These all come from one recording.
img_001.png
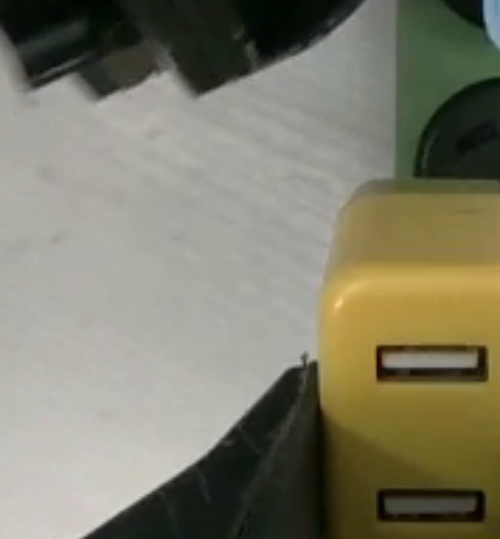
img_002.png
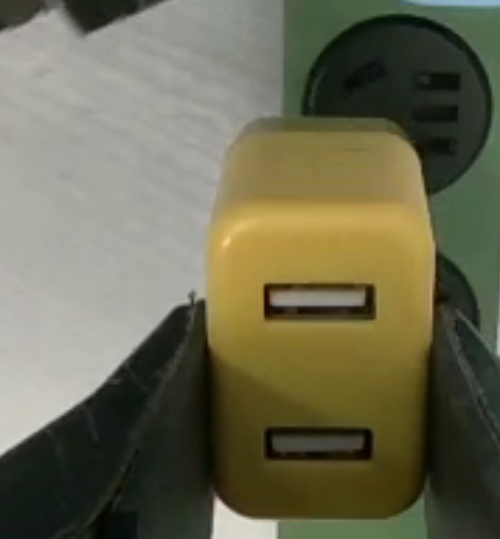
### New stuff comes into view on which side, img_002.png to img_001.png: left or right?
left

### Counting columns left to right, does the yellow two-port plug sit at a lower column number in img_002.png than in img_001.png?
yes

